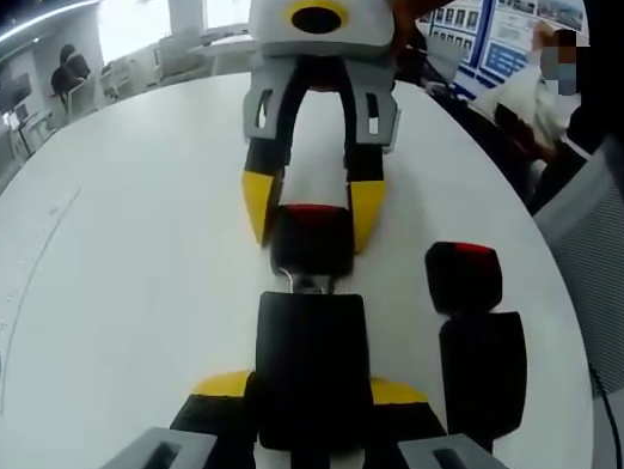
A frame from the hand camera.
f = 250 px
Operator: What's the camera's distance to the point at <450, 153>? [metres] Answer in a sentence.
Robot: The camera is separated from the point at <450, 153> by 0.289 metres.
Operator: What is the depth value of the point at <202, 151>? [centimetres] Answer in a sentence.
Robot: The point at <202, 151> appears at a camera distance of 26.1 centimetres.
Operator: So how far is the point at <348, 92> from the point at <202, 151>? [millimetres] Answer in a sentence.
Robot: A string stretched from the point at <348, 92> to the point at <202, 151> would measure 186 millimetres.
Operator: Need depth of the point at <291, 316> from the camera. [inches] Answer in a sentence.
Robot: From the viewpoint of this photo, the point at <291, 316> is 4.3 inches away.
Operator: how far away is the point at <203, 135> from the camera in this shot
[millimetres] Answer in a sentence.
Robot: The point at <203, 135> lies at roughly 289 millimetres from the camera.
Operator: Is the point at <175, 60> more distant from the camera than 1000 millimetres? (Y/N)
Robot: Y
